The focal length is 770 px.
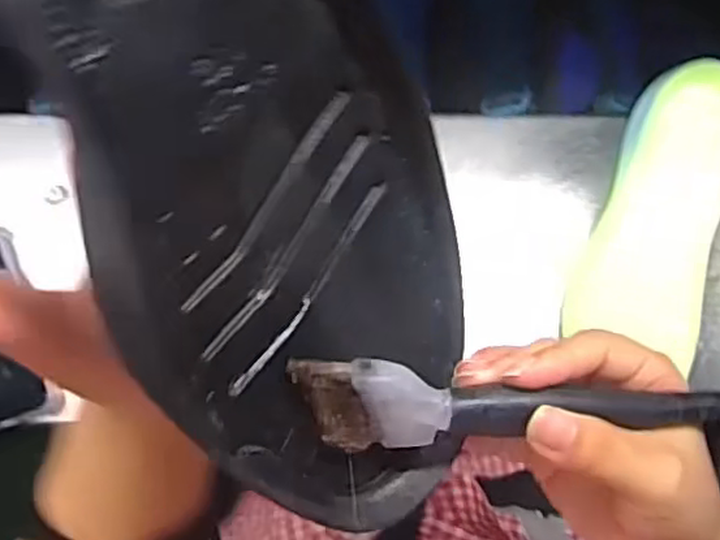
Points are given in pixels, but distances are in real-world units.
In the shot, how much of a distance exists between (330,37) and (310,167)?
0.036 m

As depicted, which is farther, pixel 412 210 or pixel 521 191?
pixel 521 191

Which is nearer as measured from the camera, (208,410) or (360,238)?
(208,410)

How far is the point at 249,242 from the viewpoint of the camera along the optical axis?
0.225 m

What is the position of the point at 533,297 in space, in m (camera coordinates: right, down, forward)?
(0.141, 0.022, 0.619)

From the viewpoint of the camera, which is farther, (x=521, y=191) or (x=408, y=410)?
(x=521, y=191)

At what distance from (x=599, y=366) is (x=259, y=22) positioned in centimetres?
15.4

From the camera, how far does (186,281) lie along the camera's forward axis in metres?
0.211

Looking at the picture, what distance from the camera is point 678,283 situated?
0.567 m

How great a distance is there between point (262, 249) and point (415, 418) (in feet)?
0.242

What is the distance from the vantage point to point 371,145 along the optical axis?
9.56 inches

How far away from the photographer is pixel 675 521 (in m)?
0.256

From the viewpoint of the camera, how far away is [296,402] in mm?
247

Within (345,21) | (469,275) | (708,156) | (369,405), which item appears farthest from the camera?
(469,275)

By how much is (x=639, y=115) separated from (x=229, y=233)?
0.471 meters

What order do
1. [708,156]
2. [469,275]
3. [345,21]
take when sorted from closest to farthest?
[345,21]
[708,156]
[469,275]

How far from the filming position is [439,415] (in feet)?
0.824

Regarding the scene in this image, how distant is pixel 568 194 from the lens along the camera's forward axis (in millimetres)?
615

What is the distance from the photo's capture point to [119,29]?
0.178 metres

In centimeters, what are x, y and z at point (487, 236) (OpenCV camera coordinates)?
(10.5, -2.8, 63.5)

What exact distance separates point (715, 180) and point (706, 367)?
5.78 inches

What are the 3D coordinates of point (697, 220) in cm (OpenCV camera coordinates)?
(25.5, -3.8, 56.6)

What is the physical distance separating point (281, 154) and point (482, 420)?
105mm
